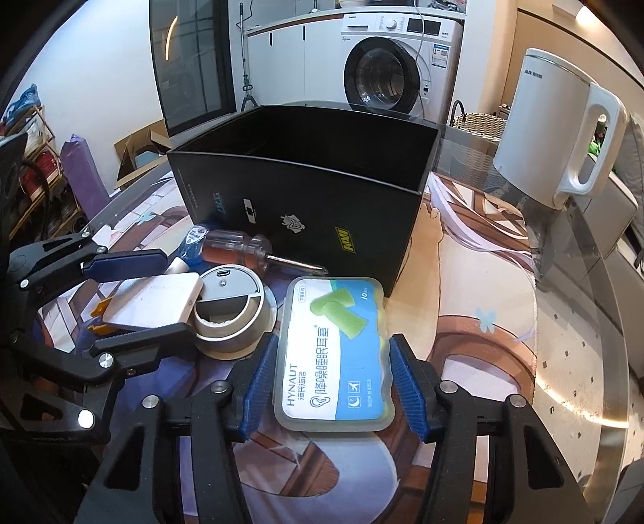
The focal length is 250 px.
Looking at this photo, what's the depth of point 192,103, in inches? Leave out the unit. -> 56.3
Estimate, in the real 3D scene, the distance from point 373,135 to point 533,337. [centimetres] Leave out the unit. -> 20.3
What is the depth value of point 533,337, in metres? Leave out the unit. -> 0.129
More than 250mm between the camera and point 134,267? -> nope
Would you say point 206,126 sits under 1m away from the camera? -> nope
